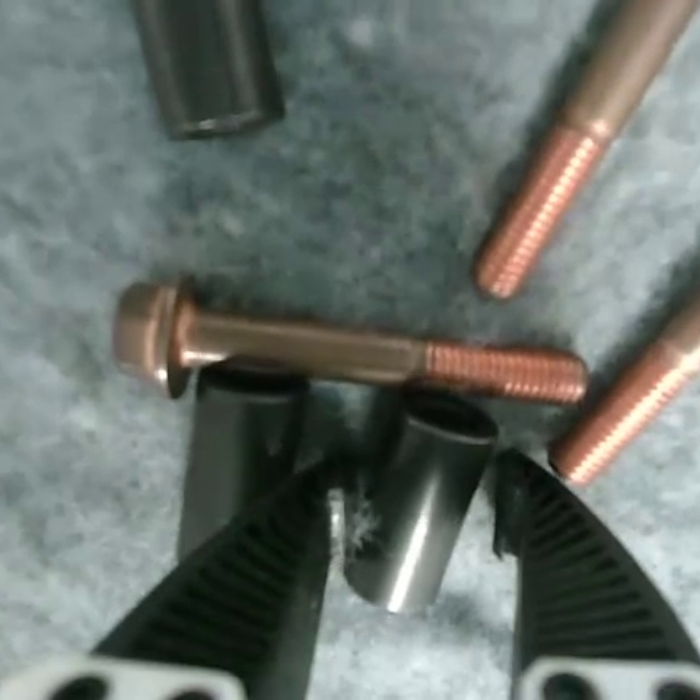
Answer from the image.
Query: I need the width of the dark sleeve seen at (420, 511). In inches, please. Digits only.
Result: 0.6
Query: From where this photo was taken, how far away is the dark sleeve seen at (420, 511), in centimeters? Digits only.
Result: 10.4
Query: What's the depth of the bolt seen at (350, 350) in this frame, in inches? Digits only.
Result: 4.0
